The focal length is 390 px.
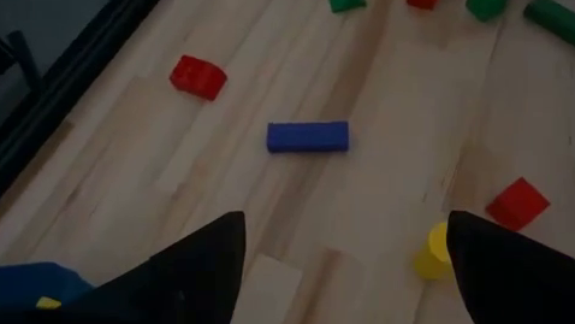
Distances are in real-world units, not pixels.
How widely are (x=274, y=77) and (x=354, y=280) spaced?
22.0 cm

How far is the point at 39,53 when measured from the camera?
168.9cm

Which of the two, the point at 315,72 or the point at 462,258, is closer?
the point at 462,258

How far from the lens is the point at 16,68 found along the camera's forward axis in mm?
1627

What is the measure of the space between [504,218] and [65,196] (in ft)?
1.280

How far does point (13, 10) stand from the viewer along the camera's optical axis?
6.005ft

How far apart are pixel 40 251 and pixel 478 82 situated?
44.0cm

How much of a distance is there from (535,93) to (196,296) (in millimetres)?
404

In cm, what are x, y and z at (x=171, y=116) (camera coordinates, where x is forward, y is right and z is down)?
(40.5, -11.7, -4.6)

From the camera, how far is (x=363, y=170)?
353 mm

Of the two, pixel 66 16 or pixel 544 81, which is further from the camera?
pixel 66 16

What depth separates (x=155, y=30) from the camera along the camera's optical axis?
1.519ft

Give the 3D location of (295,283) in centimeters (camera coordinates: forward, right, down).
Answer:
(31.5, 0.7, 9.9)

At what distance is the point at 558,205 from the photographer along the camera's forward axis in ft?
1.038

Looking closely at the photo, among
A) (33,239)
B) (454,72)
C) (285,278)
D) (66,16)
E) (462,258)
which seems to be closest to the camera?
(462,258)

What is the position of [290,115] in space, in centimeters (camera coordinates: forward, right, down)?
(38.9, 0.4, -4.6)

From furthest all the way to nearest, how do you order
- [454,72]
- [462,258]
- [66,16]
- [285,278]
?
[66,16], [454,72], [285,278], [462,258]

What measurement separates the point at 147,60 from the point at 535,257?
1.451 ft

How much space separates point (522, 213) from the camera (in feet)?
0.941

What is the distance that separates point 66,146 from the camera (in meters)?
0.403

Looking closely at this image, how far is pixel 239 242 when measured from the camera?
10.1 centimetres

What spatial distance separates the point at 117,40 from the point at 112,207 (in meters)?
0.203

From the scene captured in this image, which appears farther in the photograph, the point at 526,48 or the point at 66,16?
the point at 66,16
